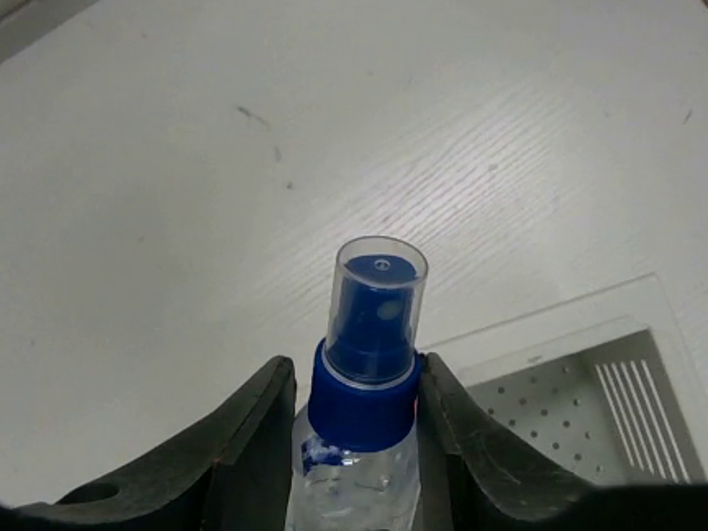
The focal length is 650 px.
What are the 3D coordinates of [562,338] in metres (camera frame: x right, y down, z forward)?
(0.074, 0.026, 0.226)

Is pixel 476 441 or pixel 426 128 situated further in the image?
pixel 426 128

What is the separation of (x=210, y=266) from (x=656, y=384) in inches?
9.55

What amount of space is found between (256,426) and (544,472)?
0.144 feet

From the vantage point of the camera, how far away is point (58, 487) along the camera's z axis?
0.360m

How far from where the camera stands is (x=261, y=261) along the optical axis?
0.371m

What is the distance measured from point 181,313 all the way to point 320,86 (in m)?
0.155

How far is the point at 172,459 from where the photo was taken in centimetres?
8.7

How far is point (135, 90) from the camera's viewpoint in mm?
397

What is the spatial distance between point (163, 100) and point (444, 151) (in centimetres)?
17.1

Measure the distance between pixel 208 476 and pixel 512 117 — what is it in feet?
1.090

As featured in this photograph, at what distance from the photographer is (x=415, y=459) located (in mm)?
142

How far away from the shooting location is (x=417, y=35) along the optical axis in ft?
1.270

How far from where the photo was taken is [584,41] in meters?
0.378

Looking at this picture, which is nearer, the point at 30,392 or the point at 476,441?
the point at 476,441

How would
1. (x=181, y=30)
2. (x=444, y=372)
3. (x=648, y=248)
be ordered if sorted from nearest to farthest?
(x=444, y=372)
(x=648, y=248)
(x=181, y=30)

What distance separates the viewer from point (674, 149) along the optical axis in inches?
14.28

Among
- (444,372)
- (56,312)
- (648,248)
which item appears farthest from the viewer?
(56,312)

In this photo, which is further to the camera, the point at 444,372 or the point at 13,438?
the point at 13,438

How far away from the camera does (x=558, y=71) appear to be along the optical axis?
0.376 metres

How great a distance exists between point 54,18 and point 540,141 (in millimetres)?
307

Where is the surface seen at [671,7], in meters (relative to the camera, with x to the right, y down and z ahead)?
(0.187, -0.152, 0.377)

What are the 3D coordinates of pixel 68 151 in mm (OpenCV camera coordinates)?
(-171, -68, 394)
